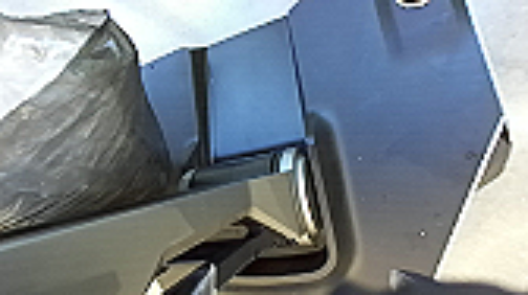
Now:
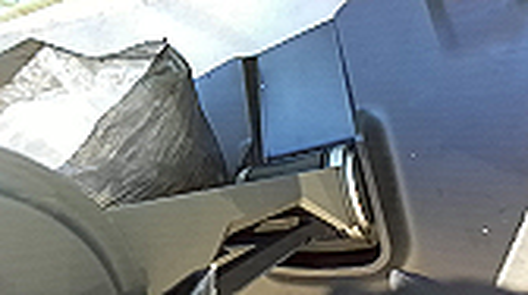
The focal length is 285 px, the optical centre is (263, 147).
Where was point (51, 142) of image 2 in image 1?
out of view
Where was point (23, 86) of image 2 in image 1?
out of view
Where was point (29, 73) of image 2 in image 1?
out of view
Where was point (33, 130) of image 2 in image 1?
out of view
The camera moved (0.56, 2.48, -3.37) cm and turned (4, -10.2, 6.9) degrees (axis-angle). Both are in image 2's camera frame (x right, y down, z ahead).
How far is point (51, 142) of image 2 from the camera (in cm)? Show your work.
Same point in image 1: out of view, so can't triangulate
Depth by eye ≈ 27.8 cm
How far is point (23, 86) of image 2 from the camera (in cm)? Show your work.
Same point in image 1: out of view, so can't triangulate
Depth by eye ≈ 29.7 cm
